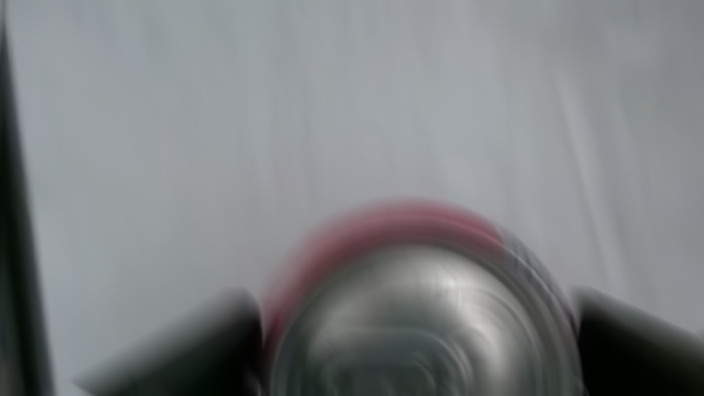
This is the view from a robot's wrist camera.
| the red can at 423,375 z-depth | 4 inches |
